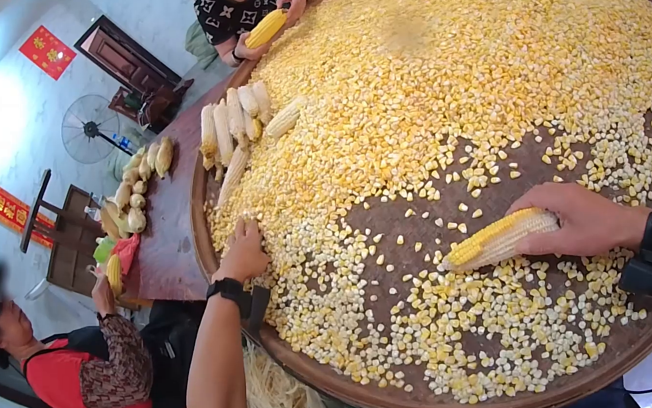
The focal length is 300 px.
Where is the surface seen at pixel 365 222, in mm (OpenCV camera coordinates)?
(62, 30, 470)

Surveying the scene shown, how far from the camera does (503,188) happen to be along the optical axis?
1.167ft

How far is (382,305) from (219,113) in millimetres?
635

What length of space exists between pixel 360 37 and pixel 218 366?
2.174 feet

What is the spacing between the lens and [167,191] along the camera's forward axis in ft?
3.395

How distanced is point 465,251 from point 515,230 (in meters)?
0.066

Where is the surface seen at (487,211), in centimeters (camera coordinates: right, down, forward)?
(21.7, 1.3, 36.1)

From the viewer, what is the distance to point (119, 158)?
2707mm

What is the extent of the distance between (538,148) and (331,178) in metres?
0.342

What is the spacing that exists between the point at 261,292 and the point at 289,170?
242 millimetres

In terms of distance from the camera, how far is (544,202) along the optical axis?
26.4cm

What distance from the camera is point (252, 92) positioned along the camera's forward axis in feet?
2.512

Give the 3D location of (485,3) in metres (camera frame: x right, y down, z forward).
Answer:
(0.325, -0.413, 0.447)

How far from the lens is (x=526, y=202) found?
284 millimetres

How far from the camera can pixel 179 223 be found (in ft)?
2.858

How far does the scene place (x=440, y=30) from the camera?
1.555ft

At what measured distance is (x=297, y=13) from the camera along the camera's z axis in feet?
2.380
